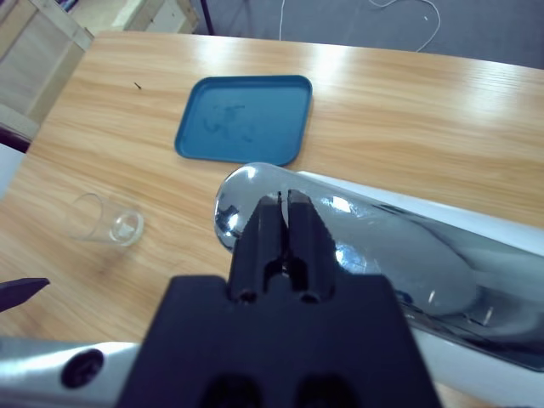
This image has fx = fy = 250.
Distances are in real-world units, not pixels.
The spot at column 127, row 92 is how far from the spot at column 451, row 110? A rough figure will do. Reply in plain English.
Roughly 63 centimetres.

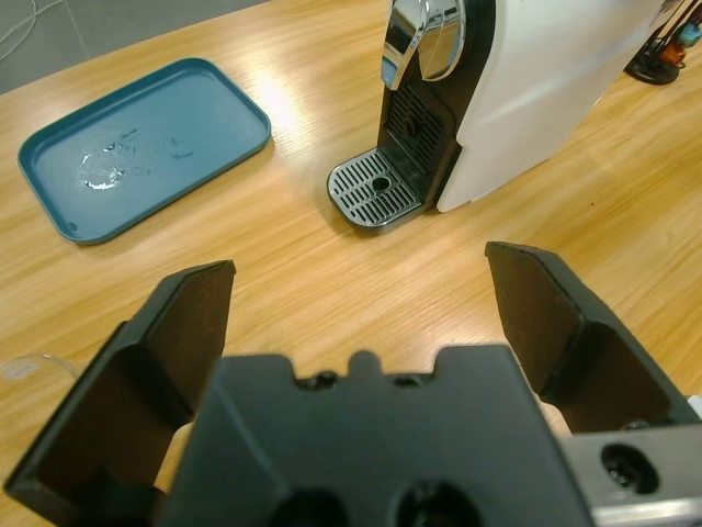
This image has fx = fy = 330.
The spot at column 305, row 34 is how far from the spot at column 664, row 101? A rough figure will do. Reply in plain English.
Roughly 51 centimetres.

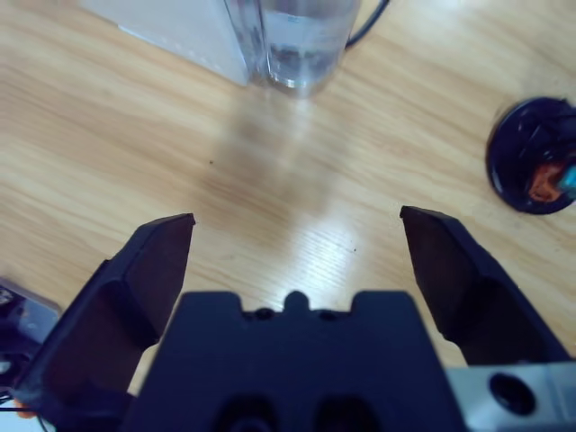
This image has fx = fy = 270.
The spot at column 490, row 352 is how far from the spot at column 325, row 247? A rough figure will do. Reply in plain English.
Roughly 19 centimetres.

